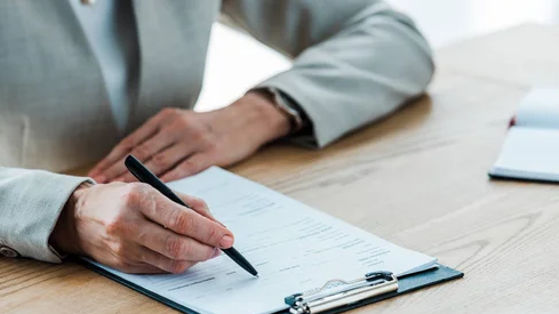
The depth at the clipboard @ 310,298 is 1.13 metres.
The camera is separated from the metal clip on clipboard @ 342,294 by 1.14 metres.
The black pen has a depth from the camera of 1.21 metres.
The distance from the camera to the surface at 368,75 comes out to 1.60 metres.
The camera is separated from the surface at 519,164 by 1.41 metres.
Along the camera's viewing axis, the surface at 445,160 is 1.45 metres out.
